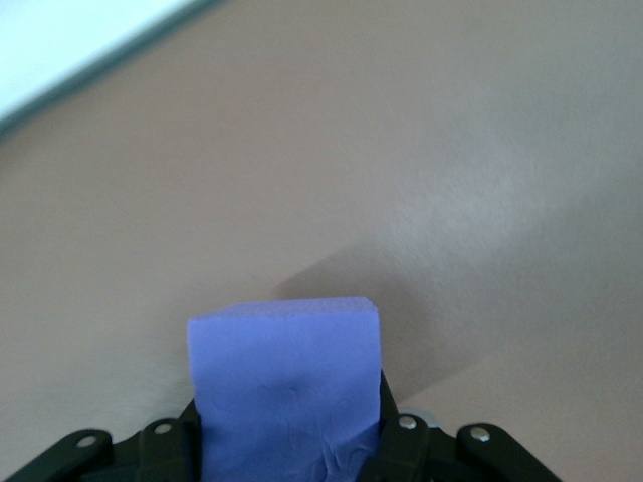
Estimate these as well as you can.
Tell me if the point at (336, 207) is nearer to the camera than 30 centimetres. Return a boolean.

true

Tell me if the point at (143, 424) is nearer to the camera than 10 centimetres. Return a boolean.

false

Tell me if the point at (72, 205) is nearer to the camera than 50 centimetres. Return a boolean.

true

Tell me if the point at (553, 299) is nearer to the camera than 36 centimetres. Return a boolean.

true

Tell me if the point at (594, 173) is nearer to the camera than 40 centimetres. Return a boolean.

true

